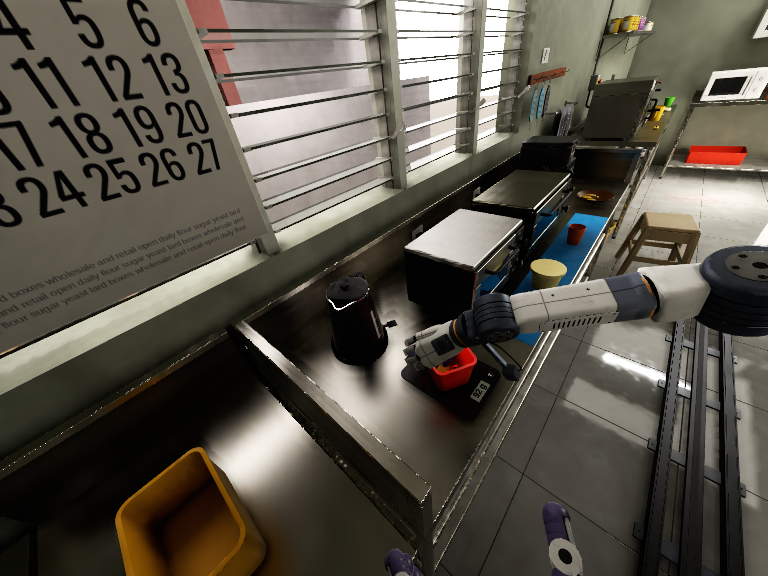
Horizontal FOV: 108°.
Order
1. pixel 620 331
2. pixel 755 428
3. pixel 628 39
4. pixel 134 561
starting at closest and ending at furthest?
pixel 134 561
pixel 755 428
pixel 620 331
pixel 628 39

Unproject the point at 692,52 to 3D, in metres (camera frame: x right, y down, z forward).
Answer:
(3.938, -3.006, 3.547)

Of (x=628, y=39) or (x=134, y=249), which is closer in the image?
(x=134, y=249)

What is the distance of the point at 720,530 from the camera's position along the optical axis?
1.064 meters

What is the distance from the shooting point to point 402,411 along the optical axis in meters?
0.690

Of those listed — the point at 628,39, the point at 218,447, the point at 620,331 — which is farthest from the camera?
the point at 628,39

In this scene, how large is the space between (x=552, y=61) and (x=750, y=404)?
7.471 ft

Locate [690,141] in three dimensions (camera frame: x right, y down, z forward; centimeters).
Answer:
(433.5, -207.2, 393.1)

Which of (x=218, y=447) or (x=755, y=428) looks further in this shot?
(x=755, y=428)

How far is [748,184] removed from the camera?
3387mm

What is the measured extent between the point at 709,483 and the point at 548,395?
0.639 meters

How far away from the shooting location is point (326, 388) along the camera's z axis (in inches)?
30.30

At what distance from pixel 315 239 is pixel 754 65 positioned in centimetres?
578.4

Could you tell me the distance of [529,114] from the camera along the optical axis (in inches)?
69.73

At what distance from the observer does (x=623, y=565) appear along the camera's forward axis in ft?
3.363

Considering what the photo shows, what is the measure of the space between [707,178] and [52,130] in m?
5.899

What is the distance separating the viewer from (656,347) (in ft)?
5.701

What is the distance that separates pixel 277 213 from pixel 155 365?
7.674ft

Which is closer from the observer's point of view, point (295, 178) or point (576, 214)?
point (576, 214)

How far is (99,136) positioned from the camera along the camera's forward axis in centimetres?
45.5

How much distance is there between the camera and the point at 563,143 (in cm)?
137.9

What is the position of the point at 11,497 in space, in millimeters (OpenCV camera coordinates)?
(-722, 406, 538)

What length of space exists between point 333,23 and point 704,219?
5.058 m
